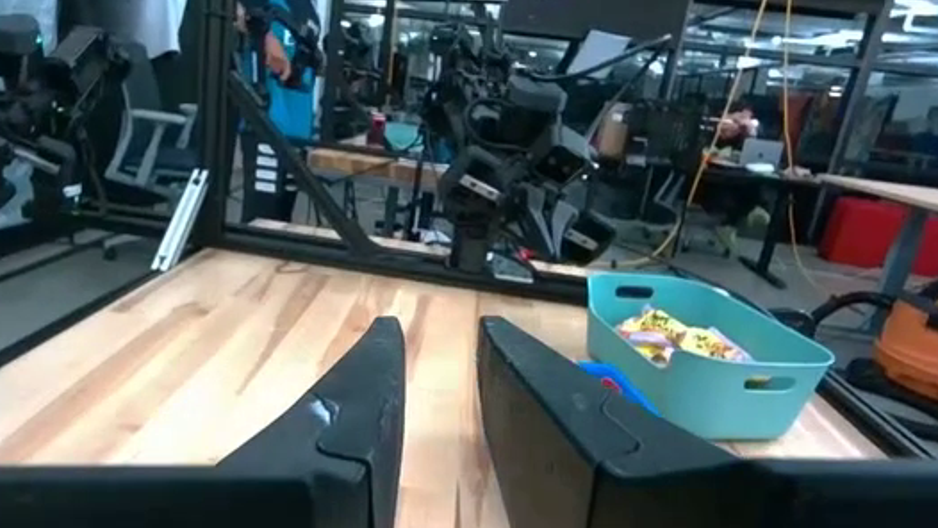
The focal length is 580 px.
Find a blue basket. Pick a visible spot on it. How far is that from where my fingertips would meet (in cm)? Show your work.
Where the fingertips would meet: pixel (453, 348), depth ~ 10.9 cm
Blue basket: pixel (732, 402), depth ~ 44.9 cm
Forward = object depth - fingertip depth = 44.9 - 10.9 = 34.0 cm
Right of the fingertips ~ 25.0 cm
Down from the fingertips ~ 10.1 cm
Total distance = sqrt(forward**2 + right**2 + down**2) = sqrt(34.0**2 + 25.0**2 + 10.1**2) = 43.4 cm
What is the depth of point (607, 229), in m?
0.602
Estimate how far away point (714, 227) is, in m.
4.258
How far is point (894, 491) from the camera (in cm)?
3.6
